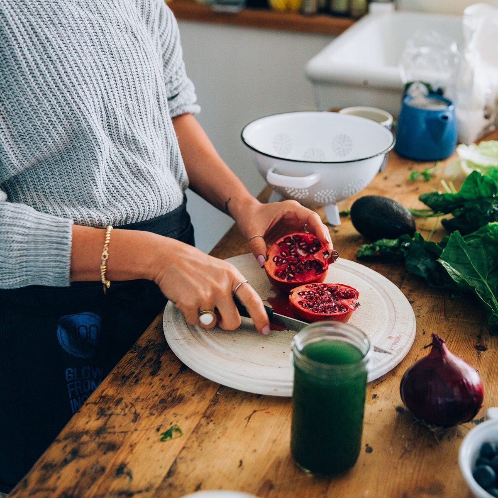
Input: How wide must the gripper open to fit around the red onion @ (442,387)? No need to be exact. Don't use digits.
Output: Seventy-six millimetres
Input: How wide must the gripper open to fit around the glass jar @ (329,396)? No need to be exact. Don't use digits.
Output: Sixty-three millimetres
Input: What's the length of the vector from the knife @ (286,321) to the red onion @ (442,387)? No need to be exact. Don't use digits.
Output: One hundred ninety-one millimetres
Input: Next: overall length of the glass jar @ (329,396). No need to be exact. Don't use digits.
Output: One hundred thirty-eight millimetres
